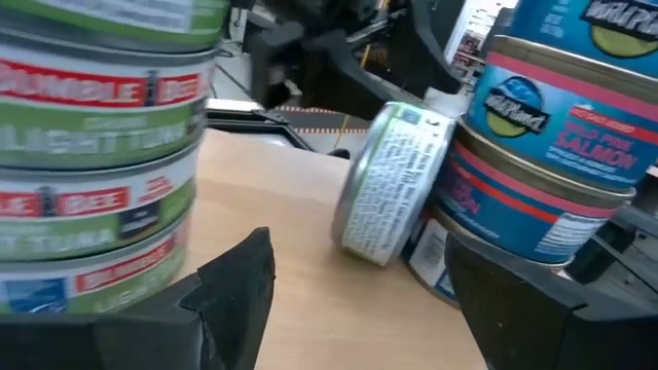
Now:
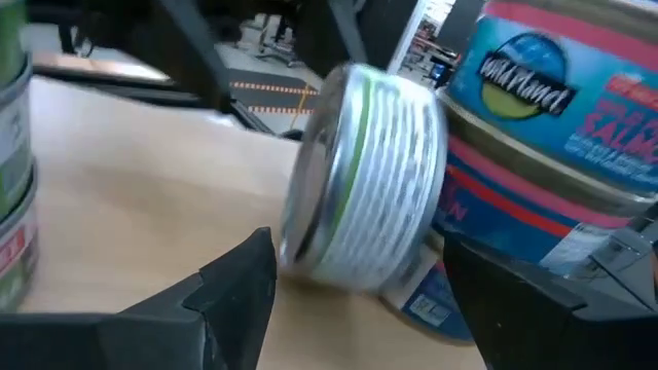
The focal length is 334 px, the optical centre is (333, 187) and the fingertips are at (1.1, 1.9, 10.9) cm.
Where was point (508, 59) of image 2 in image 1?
[503, 94]
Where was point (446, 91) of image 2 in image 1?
[462, 116]
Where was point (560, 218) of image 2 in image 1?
[549, 208]
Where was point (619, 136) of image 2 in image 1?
[584, 147]
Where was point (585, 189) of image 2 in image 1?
[566, 186]
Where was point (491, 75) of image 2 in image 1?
[493, 105]
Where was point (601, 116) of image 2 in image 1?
[569, 133]
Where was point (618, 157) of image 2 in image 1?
[586, 162]
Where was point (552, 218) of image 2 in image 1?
[542, 208]
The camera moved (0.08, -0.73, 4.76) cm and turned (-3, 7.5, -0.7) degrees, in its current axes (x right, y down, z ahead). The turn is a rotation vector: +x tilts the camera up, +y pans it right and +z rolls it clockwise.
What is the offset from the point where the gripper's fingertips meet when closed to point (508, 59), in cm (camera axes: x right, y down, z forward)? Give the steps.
In image 1: (503, 94)
Lens distortion: small
Corrected for the turn = (503, 94) rotated by (3, -7.5, 0.7) degrees = (454, 82)
Disparity in x = 454 - 508 = -54 px
Pixels from centre = 454 - 333 = 121 px
Depth = (focal length * move right - pixels from centre * move ahead) / disparity = (334 * 0.08 - 121 * 4.76) / (-54) = (26.72 - 575.96) / (-54) = -549.24 / (-54) = 10.2 cm
Right of the camera = (x - centre x) * depth / focal length = (508 - 333) * 10.2 / 334 = 5.3 cm
Down from the camera = (y - centre y) * depth / focal length = (59 - 187) * 10.2 / 334 = -3.9 cm
Offset = (right, down, depth) - fingertips = (5.3, -3.9, 10.2) - (1.1, 1.9, 10.9) = (4.2, -5.8, -0.7) cm
Between the fingers? no
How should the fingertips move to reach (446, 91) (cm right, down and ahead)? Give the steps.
In image 1: (462, 116)
Lens distortion: small
Corrected for the turn = (462, 116) rotated by (3, -7.5, 0.7) degrees = (416, 102)
Disparity in x = 416 - 446 = -30 px
Pixels from centre = 416 - 333 = 83 px
Depth = (focal length * move right - pixels from centre * move ahead) / disparity = (334 * 0.08 - 83 * 4.76) / (-30) = (26.72 - 395.08) / (-30) = -368.36 / (-30) = 12.3 cm
Right of the camera = (x - centre x) * depth / focal length = (446 - 333) * 12.3 / 334 = 4.2 cm
Down from the camera = (y - centre y) * depth / focal length = (91 - 187) * 12.3 / 334 = -3.5 cm
Offset = (right, down, depth) - fingertips = (4.2, -3.5, 12.3) - (1.1, 1.9, 10.9) = (3.1, -5.4, 1.4) cm
Between the fingers? no
